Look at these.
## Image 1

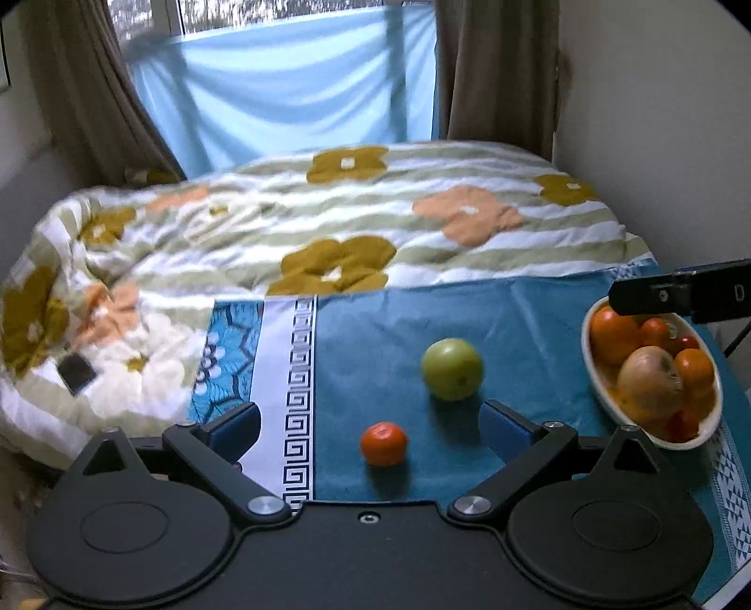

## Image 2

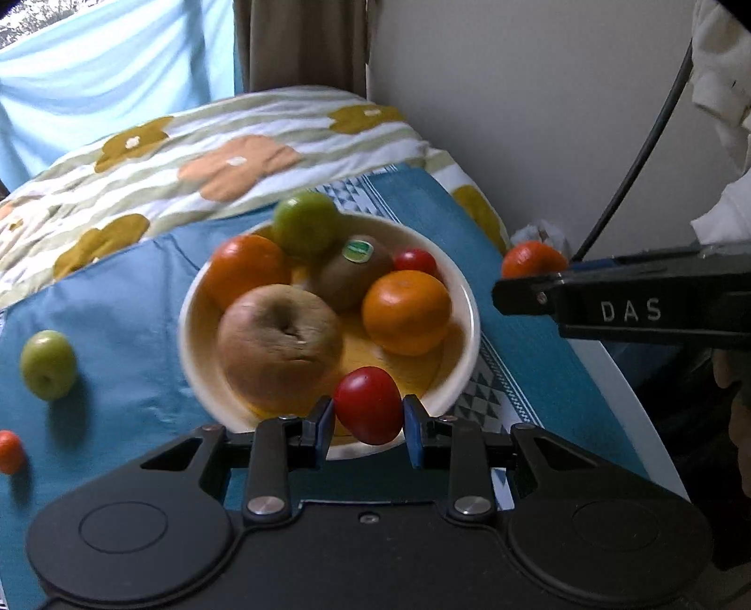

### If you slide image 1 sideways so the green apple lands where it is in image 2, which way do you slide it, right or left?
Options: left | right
left

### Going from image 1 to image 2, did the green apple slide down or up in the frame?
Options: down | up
up

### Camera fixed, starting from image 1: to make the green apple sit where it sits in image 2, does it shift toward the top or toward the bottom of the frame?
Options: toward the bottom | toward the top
toward the top

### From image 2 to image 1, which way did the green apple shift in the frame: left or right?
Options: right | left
right

